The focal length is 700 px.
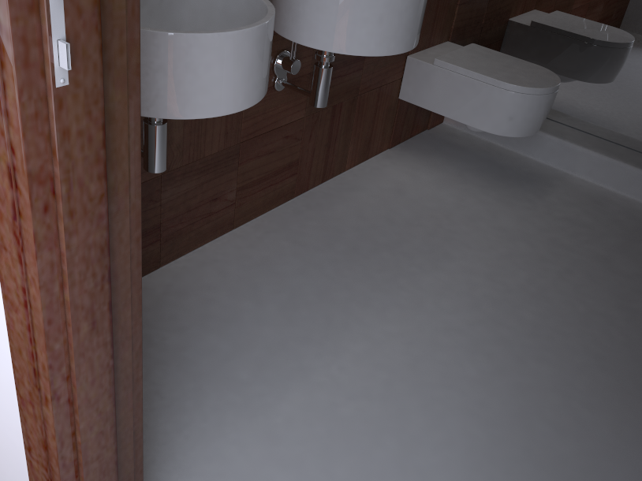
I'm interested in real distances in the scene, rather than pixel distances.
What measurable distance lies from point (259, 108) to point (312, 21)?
17.7 inches

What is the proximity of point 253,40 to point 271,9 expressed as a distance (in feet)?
0.43

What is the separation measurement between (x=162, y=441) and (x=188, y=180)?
0.77 m

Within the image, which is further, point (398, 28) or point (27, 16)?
point (398, 28)

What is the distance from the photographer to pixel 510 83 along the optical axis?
2.54m

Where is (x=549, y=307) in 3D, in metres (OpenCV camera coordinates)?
(0.70, 0.21, 2.18)

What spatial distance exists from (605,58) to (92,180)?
2639mm

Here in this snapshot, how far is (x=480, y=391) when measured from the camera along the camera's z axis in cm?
183

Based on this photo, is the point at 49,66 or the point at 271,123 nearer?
the point at 49,66

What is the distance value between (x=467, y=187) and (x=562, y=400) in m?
1.12

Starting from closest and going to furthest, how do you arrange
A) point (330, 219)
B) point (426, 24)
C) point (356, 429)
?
point (356, 429) < point (330, 219) < point (426, 24)

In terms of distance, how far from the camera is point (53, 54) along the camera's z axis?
2.17ft

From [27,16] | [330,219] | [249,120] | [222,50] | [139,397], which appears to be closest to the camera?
[27,16]

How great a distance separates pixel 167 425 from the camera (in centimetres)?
159

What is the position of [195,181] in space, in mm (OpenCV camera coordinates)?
(-367, -171, 2026)

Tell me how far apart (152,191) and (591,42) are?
6.50 feet

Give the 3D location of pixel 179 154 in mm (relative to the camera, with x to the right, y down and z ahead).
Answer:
(-392, -237, 1921)

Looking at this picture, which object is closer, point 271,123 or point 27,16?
point 27,16

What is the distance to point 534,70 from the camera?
2.69 metres

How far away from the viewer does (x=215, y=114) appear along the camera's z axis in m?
1.34

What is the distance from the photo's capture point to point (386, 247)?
234cm

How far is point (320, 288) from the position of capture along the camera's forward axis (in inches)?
82.6

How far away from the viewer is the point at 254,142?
218 centimetres
